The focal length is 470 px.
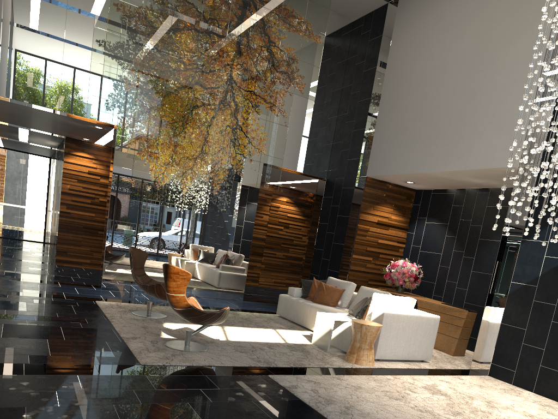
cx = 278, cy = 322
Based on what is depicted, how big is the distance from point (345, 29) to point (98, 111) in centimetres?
529

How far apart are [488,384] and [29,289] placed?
670 cm

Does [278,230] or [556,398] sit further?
[278,230]

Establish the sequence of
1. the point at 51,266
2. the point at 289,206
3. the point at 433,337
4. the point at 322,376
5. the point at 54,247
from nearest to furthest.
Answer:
the point at 322,376, the point at 433,337, the point at 51,266, the point at 54,247, the point at 289,206

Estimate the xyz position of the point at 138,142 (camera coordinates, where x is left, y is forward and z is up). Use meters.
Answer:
(2.20, 7.34, 2.80)

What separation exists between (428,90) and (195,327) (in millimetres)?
5421

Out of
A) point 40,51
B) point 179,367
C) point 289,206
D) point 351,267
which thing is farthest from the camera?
point 289,206

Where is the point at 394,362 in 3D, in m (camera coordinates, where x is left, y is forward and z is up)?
(-1.54, 6.27, -0.53)

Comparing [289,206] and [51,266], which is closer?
[51,266]

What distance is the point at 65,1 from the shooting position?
725cm

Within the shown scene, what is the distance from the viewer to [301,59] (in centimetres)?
828

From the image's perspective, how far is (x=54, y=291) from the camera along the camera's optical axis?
293 inches

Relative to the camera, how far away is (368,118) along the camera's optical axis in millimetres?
8985

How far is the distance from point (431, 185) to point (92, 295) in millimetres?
6327

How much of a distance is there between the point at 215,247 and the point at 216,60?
128 inches

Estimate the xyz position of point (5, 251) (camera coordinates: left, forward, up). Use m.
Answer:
(6.83, 11.72, 1.78)

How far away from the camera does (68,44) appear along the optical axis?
7400mm

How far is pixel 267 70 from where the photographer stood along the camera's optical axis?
316 inches

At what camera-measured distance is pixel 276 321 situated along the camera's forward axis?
315 inches

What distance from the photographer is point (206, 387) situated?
13.4ft

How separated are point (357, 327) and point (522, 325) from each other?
2168 mm

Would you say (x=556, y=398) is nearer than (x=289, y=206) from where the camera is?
Yes

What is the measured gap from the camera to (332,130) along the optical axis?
32.5 ft
